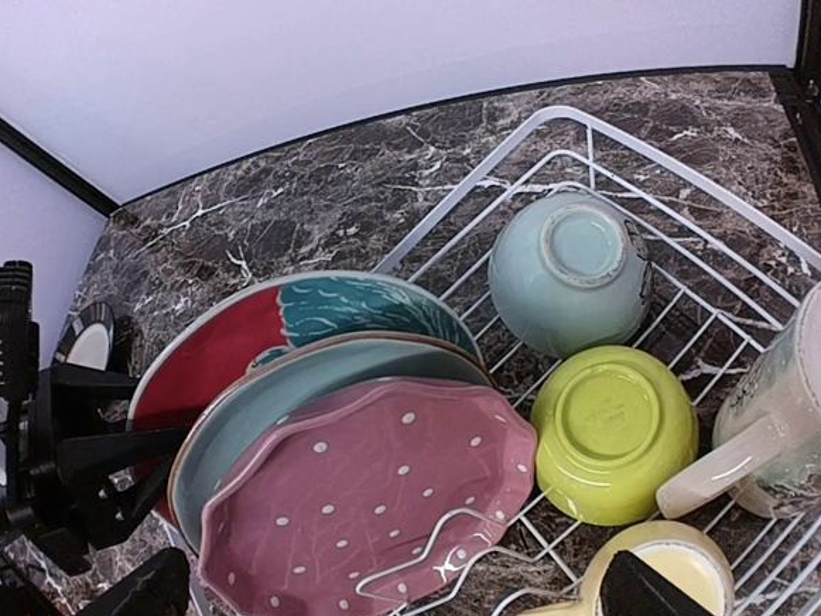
Poking the lime-green bowl seen at [613, 417] so it moves away from the image's vertical centre line: left or right side?
left
Hooking the lime-green bowl seen at [613, 417] and towing it rightward across the picture would take it which way, toward the centre or away from the centre?
away from the centre
